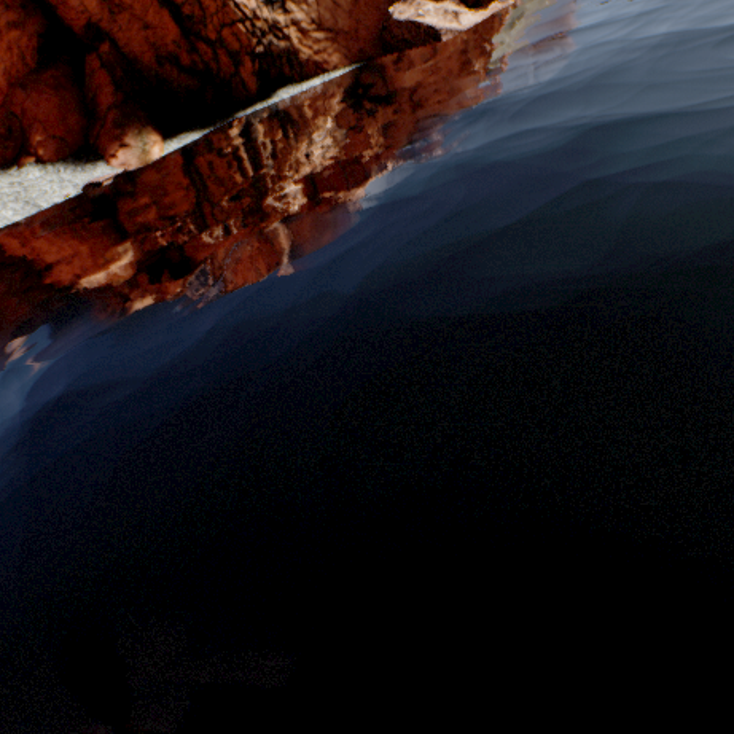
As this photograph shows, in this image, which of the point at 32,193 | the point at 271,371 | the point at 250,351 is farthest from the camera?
the point at 32,193

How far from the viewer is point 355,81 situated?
34978 millimetres

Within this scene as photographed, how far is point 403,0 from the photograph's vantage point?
3945 cm

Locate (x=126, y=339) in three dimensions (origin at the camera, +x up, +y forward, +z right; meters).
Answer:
(0.77, 14.70, -6.90)

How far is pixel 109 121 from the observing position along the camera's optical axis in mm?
37240

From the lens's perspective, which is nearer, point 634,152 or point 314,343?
point 314,343

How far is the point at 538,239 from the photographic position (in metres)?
12.1

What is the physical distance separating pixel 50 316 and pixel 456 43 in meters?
31.0

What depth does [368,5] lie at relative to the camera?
40.0 meters

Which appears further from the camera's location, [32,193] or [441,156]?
[32,193]

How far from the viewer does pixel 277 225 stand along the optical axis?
18.2m

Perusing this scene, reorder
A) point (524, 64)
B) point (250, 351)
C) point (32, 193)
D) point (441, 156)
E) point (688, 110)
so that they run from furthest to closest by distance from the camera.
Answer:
1. point (32, 193)
2. point (524, 64)
3. point (441, 156)
4. point (688, 110)
5. point (250, 351)

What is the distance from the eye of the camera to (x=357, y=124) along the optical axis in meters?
25.9

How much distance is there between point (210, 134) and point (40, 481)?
31.9 meters

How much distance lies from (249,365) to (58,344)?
8093mm

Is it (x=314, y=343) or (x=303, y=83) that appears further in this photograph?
(x=303, y=83)

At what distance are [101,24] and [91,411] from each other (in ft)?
124

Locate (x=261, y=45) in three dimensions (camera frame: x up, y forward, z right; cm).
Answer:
(2367, 3834, -775)

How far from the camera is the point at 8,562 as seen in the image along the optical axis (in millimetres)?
9068

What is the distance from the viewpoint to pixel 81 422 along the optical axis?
11943mm

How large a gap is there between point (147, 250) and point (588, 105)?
56.7ft

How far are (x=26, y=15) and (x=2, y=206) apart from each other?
1516cm

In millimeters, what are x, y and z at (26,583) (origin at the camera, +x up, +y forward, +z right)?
(-3658, 8556, -5756)
